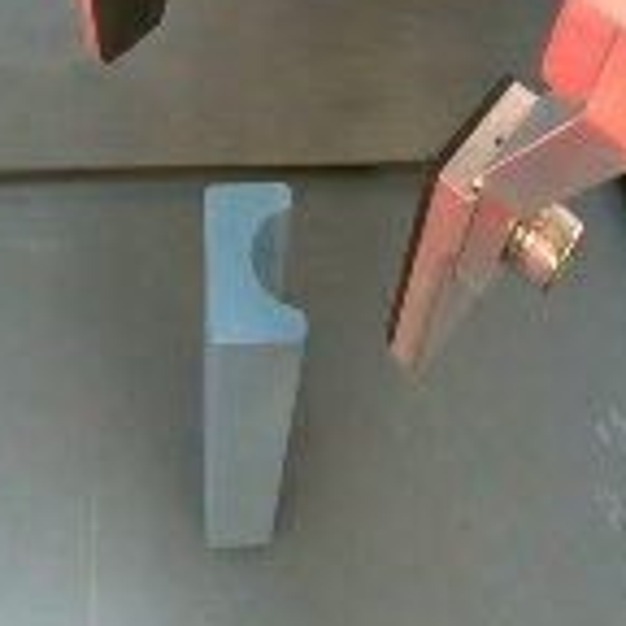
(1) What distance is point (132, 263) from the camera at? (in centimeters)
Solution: ~28.7 cm
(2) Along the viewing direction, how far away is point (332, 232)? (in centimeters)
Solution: ~30.9 cm
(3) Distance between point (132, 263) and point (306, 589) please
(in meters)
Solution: ~0.125 m
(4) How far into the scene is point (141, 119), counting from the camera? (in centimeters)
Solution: ~29.6 cm
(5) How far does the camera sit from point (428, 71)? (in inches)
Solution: ~12.5 in
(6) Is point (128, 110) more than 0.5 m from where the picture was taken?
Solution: no
